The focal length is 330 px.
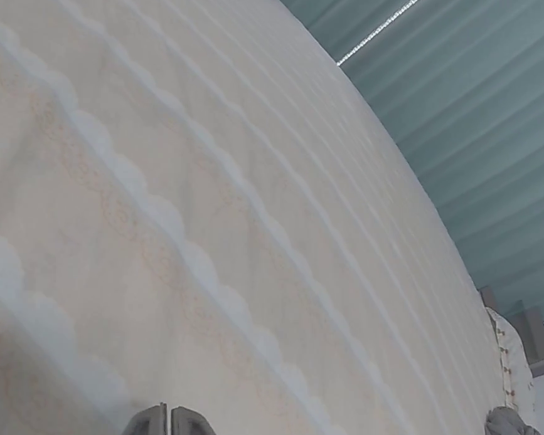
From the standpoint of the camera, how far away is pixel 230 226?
0.636 feet

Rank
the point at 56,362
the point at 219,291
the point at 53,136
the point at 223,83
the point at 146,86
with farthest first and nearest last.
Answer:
the point at 223,83, the point at 146,86, the point at 219,291, the point at 53,136, the point at 56,362

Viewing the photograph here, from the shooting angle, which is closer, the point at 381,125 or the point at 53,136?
the point at 53,136

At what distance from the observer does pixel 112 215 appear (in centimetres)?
13.0

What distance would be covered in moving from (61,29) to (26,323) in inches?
7.44

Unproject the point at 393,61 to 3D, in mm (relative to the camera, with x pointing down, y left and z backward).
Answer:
(-641, -531, -1336)

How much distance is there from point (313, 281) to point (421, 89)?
1399mm

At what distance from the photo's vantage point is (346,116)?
67.4 cm

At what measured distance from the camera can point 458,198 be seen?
150.1 centimetres

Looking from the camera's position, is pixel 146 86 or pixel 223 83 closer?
pixel 146 86

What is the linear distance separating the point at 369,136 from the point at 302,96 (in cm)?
34.9

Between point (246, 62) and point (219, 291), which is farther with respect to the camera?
point (246, 62)

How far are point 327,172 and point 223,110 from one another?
16.0 centimetres

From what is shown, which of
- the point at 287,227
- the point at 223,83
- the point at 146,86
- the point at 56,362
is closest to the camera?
the point at 56,362

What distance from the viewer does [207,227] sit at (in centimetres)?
17.7

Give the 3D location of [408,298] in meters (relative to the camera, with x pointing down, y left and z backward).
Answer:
(0.097, -0.178, -0.414)

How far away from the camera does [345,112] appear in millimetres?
685

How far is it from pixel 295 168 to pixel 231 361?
0.676 ft

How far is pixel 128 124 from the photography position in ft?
0.547

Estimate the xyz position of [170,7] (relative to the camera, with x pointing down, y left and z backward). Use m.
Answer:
(-0.232, 0.095, -0.311)

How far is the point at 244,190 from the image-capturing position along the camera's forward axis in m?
0.224

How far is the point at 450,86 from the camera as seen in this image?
1.319 m

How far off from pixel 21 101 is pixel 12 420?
137 millimetres
